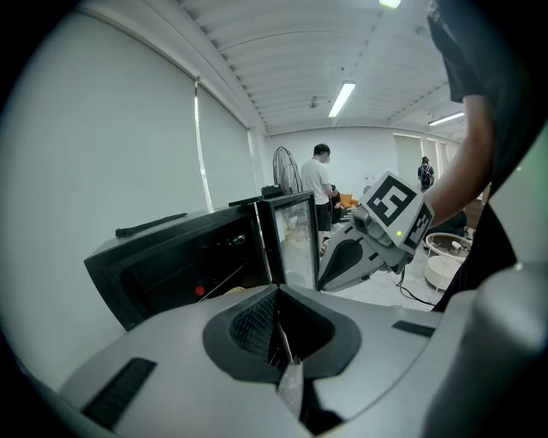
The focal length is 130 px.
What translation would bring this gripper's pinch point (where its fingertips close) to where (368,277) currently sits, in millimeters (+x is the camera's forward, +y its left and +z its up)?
(44, -125, -30)

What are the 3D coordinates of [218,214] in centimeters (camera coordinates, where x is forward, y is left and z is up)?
(28.2, 13.2, 1.3)

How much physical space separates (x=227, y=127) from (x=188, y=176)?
142.7 centimetres

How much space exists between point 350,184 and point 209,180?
386.8 centimetres

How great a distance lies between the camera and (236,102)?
1885 mm

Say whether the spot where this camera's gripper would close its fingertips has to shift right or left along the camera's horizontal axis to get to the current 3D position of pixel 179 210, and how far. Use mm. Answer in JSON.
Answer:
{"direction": "left", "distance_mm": 888}

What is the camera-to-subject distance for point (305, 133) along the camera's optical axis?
11.719 ft

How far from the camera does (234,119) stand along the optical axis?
2.17 meters

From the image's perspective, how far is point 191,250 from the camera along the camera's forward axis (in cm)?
44.0

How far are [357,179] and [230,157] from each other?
3668 mm

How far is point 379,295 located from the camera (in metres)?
0.99

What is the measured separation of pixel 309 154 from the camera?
366.6 centimetres

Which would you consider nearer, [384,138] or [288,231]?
[288,231]

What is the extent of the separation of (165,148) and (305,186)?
1.63 metres

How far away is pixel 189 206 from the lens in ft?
3.69

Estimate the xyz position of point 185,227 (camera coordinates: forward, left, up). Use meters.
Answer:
(0.210, 0.168, -0.014)

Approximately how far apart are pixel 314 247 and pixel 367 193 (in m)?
0.60

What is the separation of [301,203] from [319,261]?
395 millimetres

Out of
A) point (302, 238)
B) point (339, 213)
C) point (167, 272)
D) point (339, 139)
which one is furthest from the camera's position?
point (339, 139)

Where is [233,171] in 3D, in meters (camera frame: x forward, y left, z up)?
(2.039, 0.723, 0.816)

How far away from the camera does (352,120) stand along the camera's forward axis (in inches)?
122.02

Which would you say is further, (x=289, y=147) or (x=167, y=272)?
(x=289, y=147)

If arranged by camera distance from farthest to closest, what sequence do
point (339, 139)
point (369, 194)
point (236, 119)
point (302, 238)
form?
point (339, 139) → point (236, 119) → point (302, 238) → point (369, 194)

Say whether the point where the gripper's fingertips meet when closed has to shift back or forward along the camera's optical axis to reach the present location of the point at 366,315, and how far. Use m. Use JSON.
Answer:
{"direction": "back", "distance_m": 0.063}

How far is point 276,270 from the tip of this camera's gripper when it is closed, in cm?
31.9

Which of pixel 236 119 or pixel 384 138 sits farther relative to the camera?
pixel 384 138

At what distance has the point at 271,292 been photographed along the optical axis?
3.66 inches
